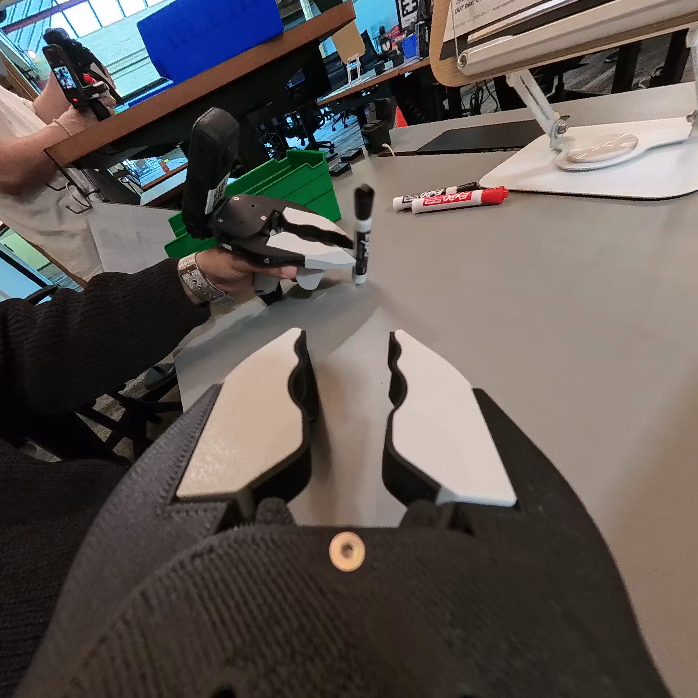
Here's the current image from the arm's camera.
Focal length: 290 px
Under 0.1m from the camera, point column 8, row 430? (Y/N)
N
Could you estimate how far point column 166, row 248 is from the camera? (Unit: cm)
41.9cm
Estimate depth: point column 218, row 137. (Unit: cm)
23.1cm
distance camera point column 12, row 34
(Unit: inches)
154.3in
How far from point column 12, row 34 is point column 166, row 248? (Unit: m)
6.842m
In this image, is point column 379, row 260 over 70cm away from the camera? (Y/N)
N
